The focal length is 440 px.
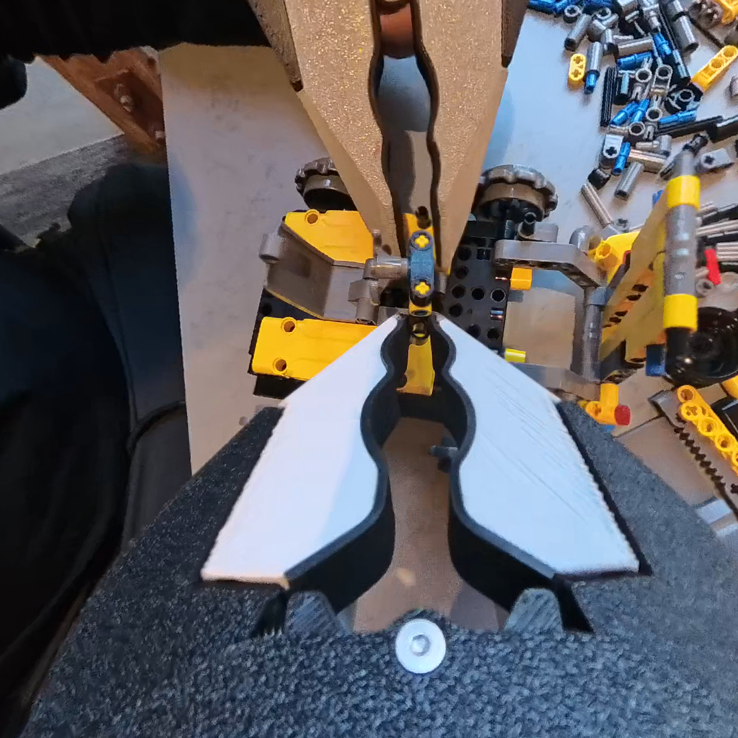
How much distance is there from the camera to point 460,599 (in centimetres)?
17.9

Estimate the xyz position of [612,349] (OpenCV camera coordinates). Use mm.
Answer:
(90, -7, 151)

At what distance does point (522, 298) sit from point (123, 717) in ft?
0.62

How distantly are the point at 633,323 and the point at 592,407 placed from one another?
4.5 cm

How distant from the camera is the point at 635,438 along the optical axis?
169mm

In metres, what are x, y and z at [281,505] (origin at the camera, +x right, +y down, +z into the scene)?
(-0.014, 0.023, 0.076)

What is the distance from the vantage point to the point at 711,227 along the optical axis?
0.17 m

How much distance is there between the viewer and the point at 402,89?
0.777ft

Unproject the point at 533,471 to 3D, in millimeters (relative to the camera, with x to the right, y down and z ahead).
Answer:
(30, 19, 77)

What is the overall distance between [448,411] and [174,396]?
0.28m

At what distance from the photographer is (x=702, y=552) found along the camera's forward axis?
6.0 cm

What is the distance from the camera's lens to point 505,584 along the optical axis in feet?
0.22

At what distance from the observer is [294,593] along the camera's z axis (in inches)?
2.52

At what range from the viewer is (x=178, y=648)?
5.9cm

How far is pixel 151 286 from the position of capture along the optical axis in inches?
14.50

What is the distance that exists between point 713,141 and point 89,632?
0.889ft
